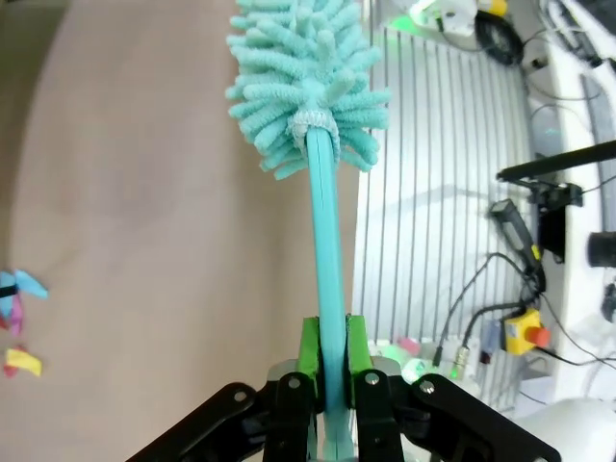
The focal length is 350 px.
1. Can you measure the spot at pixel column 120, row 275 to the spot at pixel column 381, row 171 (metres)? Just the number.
0.434
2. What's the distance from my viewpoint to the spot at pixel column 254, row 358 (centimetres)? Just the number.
36.9
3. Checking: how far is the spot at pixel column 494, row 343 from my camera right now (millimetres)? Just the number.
632
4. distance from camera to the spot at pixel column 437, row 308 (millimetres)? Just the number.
597
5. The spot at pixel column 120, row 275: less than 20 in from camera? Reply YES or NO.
YES.
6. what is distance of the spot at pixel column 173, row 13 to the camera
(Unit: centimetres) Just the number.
34.3
